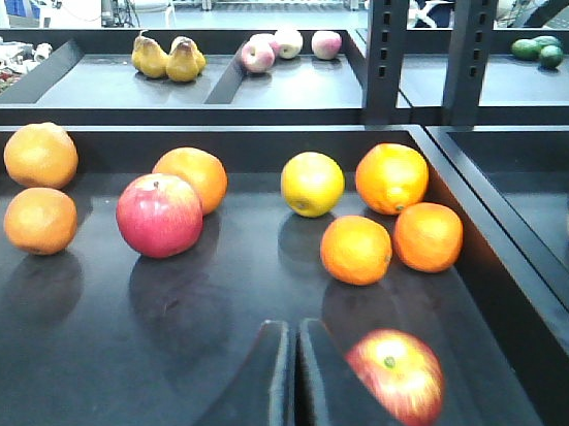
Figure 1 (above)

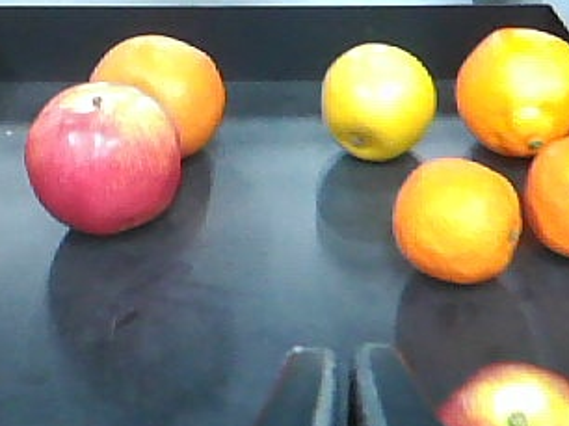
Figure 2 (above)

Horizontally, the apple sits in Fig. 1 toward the left.
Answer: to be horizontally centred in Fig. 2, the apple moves right.
